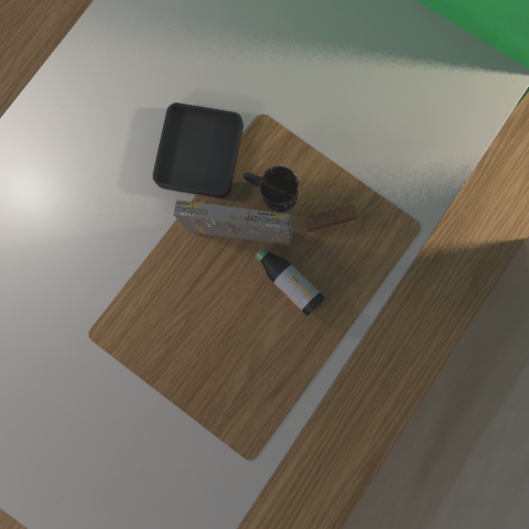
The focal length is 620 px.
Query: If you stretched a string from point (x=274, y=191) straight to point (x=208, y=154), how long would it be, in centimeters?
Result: 15.5 centimeters
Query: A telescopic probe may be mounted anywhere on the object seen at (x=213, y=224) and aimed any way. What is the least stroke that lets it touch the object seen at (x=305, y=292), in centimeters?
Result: 1.3 centimeters
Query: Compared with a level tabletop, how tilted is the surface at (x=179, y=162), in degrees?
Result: 0°
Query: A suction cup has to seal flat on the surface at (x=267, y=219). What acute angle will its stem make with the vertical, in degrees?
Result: 1°
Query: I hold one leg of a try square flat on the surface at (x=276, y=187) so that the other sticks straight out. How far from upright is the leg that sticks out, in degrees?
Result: 1°
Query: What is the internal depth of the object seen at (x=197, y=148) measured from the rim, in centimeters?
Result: 2.1 centimeters
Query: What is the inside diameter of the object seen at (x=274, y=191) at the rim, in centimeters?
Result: 7.1 centimeters
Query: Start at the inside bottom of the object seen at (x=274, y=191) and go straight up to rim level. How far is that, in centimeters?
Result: 6.8 centimeters
